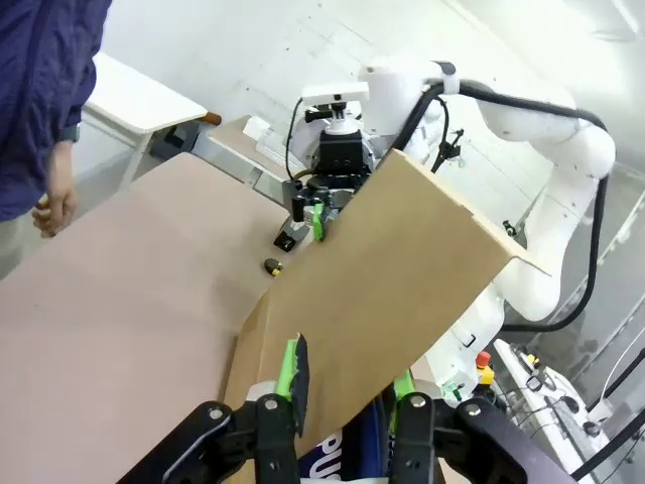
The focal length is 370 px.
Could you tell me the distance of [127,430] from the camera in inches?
9.03

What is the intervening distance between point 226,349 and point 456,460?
30.9cm

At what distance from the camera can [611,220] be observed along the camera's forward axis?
2406 mm

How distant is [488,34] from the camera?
2.581 meters

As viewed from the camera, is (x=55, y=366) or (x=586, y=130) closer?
(x=55, y=366)

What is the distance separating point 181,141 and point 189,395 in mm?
2790

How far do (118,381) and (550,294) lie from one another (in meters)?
0.734

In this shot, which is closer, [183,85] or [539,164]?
[183,85]

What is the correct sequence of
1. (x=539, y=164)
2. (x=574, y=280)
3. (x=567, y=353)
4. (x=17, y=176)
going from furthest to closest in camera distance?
1. (x=539, y=164)
2. (x=574, y=280)
3. (x=567, y=353)
4. (x=17, y=176)

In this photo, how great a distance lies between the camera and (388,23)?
8.420ft

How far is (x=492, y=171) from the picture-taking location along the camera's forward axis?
3.216 metres

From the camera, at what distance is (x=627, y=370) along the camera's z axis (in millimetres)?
971

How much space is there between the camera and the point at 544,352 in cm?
251.0

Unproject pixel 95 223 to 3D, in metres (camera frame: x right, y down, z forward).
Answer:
(-0.286, -0.030, 0.396)

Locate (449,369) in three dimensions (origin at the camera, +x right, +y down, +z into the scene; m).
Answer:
(0.293, 0.281, 0.775)

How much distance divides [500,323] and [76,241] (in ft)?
2.688

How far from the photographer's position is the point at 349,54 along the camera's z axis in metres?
2.675

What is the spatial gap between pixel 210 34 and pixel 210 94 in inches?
20.17

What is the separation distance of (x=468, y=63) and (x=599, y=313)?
2.320 m

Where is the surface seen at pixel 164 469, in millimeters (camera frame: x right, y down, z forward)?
(-44, 62, 82)

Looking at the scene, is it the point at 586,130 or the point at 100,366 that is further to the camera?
the point at 586,130

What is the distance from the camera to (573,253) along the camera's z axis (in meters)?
2.667

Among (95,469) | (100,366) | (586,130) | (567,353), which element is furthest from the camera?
(567,353)
